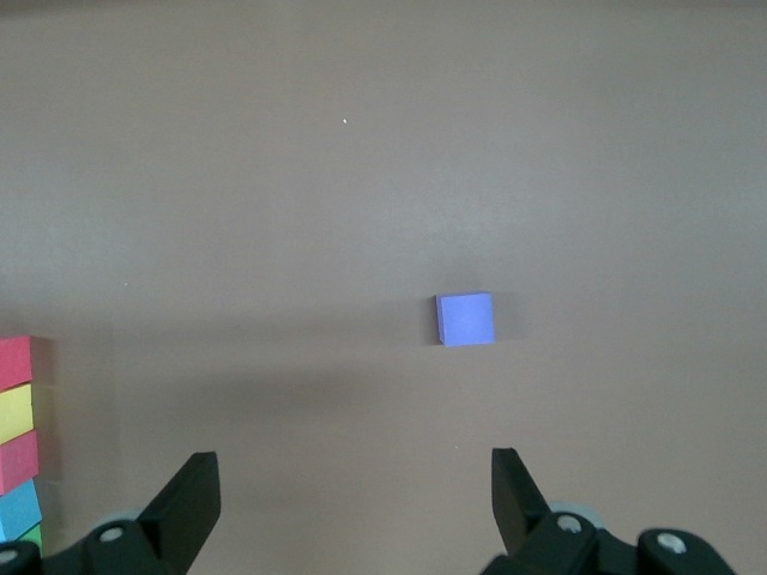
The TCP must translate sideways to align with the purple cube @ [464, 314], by eleven centimetres right.
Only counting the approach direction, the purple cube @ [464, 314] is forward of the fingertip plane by thirty-nine centimetres.
